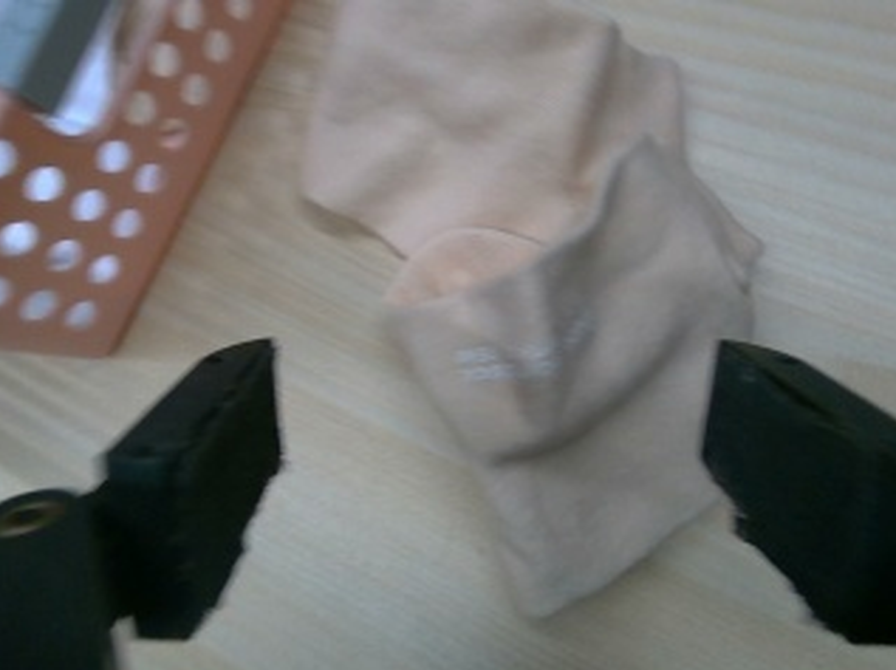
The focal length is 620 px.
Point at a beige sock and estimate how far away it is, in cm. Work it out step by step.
Position in the image: (498, 137)
Endpoints: (395, 335), (697, 179)
Apparent span = sqrt((697 - 395)**2 + (335 - 179)**2) = 340 px
Real span ~ 9.2 cm
Depth = focal length * real span / apparent span = 620 * 9.2 / 340 = 16.8 cm
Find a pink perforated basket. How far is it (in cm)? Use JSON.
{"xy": [4, 258], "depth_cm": 14.5}
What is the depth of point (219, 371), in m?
0.083
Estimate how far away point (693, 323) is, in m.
0.160
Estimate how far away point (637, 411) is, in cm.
16.3
